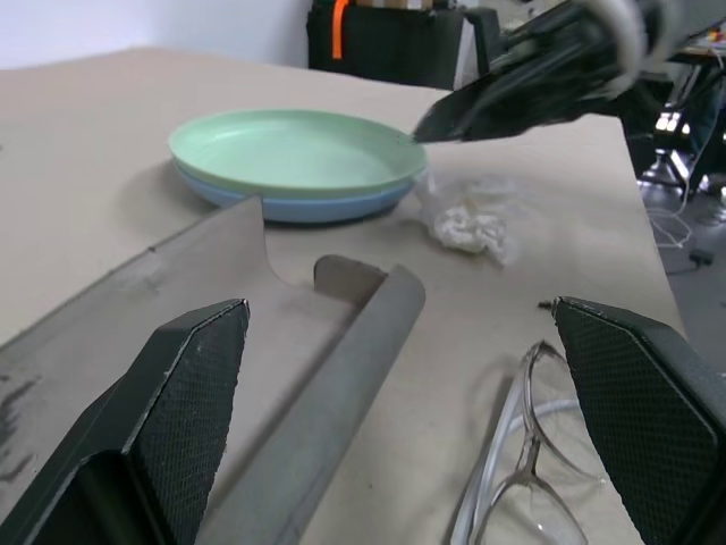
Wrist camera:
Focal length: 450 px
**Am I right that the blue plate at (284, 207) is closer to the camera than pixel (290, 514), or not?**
No

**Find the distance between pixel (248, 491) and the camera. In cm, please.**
Roughly 12.0 cm

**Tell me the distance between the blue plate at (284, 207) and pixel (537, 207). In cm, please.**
Roughly 19.6 cm

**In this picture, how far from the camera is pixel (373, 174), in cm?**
Roughly 35.8 cm

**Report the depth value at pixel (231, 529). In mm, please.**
Roughly 113 mm

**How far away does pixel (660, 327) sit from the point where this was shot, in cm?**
Roughly 7.4 cm

